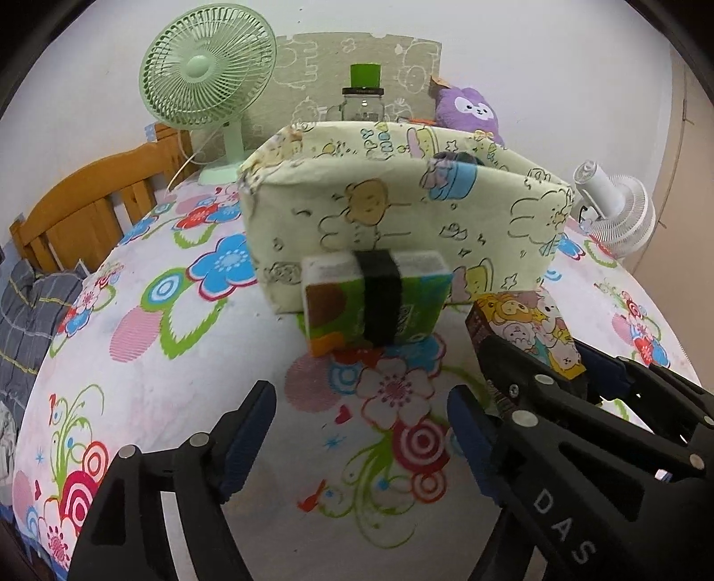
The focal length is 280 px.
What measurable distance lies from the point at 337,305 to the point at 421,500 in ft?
0.325

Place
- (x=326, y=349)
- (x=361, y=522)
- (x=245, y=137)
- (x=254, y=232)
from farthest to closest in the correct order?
(x=245, y=137) > (x=326, y=349) > (x=254, y=232) > (x=361, y=522)

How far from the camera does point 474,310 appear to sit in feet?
0.425

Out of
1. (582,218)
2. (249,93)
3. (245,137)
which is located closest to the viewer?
(249,93)

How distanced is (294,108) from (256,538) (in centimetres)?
65.8

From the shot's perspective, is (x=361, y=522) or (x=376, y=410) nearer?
(x=361, y=522)

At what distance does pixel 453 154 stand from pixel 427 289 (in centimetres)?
15.8

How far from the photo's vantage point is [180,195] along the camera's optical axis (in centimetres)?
36.8

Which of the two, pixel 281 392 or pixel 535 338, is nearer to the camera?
pixel 535 338

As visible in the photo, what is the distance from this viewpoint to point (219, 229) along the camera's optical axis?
0.868ft

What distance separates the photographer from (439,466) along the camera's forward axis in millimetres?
112

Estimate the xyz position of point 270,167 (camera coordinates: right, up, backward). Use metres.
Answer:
(-0.039, 0.063, -0.104)

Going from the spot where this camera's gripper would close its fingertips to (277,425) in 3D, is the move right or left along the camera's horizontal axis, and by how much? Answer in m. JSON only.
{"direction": "left", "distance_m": 0.041}

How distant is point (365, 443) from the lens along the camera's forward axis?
0.396 ft

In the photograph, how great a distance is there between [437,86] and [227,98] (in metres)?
0.433

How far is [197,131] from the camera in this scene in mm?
435

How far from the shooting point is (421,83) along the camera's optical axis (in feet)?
1.430

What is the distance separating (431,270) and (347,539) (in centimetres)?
13.1

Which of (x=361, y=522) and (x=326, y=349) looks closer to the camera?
(x=361, y=522)

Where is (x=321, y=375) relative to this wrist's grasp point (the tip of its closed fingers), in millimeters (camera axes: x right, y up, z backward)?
(-21, 0, -17)

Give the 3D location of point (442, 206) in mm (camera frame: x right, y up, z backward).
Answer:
(41, 53, -126)

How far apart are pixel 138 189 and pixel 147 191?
29mm

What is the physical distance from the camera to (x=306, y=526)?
91 mm

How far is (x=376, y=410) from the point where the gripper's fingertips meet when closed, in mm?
17

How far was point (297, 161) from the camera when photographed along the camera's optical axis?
105mm

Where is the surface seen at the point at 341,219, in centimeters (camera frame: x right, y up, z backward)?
(-0.9, 4.4, -12.6)

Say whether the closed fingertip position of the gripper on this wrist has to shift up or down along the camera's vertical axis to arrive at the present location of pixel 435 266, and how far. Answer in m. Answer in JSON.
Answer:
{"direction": "up", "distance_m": 0.057}
